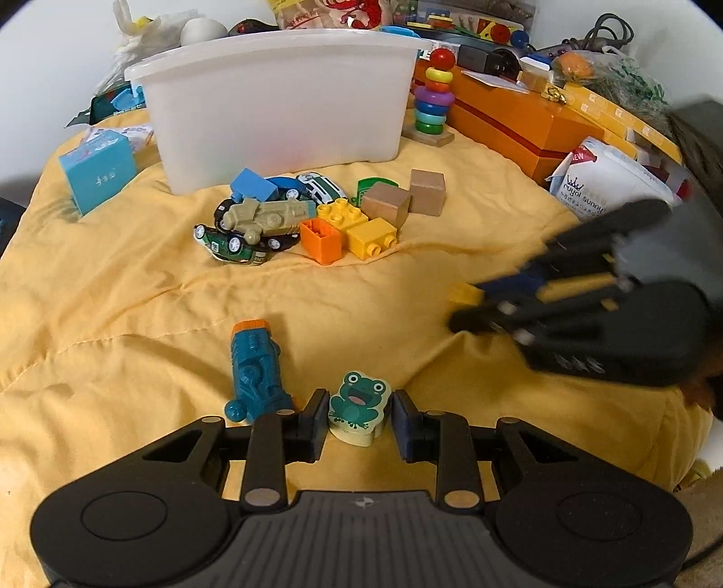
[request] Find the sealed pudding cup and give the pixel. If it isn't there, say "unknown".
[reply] unknown
[request] Where in the image can you see the white plastic tub? If it isn't there, say "unknown".
[reply] (x=280, y=100)
[request] Looking at this photo, what's the depth of the surface at (x=375, y=434)? Reply in plain English.
[reply] Approximately 14.7 centimetres.
[request] How far is the surface at (x=439, y=394) located from the wrinkled yellow cloth at (x=136, y=290)? Reply in plain English. If it isn't there, say "unknown".
[reply] Looks like 20.5 centimetres.
